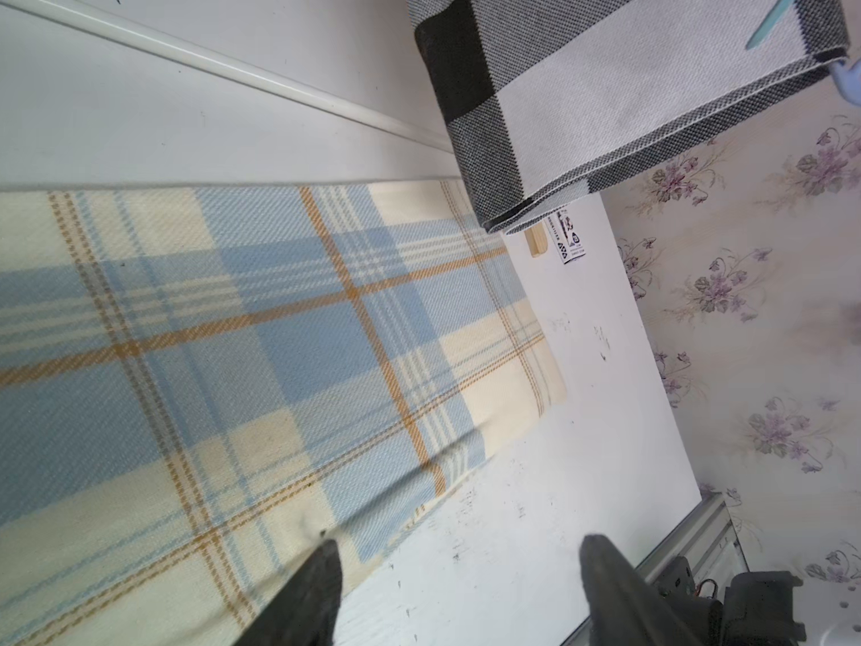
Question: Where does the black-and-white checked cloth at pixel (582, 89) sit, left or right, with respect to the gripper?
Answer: right

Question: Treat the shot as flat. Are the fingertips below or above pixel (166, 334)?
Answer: below

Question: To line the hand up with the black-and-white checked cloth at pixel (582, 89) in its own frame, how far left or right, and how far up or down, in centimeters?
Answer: right: 8.2, up: 11.2

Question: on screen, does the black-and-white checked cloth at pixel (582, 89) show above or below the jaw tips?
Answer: above

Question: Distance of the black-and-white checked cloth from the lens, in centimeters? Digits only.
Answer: 27.1

